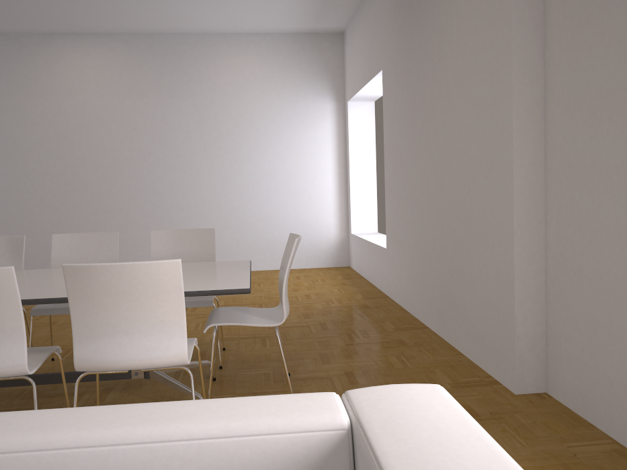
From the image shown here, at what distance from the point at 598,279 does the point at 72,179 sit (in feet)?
24.9

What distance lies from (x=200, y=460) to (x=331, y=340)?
3.88 metres

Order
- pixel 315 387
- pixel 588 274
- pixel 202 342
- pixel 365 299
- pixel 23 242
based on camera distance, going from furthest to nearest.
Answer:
pixel 365 299
pixel 202 342
pixel 23 242
pixel 315 387
pixel 588 274

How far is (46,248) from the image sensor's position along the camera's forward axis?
862 centimetres

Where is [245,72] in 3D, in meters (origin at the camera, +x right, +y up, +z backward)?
(-0.99, 2.38, -8.72)

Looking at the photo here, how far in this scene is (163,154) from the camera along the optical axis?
342 inches

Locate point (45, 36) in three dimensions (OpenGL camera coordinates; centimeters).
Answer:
(-377, 279, -840)

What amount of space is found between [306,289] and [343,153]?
2.68 metres

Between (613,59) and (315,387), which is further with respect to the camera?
(315,387)

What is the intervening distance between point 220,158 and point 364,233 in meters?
2.39

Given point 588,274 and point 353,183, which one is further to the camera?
point 353,183

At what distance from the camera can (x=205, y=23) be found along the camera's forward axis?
8109 mm

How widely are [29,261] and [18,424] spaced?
27.9ft

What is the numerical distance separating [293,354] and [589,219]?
2304 mm

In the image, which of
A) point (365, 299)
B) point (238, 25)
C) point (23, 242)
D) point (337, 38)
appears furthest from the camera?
point (337, 38)

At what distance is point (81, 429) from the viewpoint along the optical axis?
35.1 inches

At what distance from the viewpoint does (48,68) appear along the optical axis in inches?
332

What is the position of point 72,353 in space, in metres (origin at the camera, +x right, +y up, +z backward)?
(-1.84, -0.91, -4.59)

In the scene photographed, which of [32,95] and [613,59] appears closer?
[613,59]

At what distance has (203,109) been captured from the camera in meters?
8.69

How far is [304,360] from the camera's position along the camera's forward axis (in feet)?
13.7

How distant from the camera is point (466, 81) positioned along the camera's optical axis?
12.9 ft

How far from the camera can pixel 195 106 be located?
342 inches
